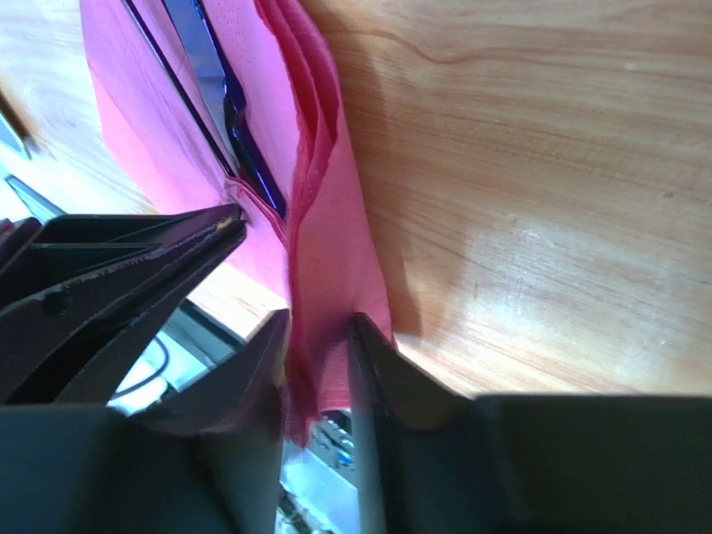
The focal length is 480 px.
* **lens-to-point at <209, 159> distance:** 19.8 centimeters
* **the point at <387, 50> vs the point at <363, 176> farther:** the point at <363, 176>
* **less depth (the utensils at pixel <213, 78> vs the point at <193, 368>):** the utensils at pixel <213, 78>
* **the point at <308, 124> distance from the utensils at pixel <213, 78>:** 4.9 centimeters
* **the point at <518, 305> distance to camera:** 14.0 centimeters
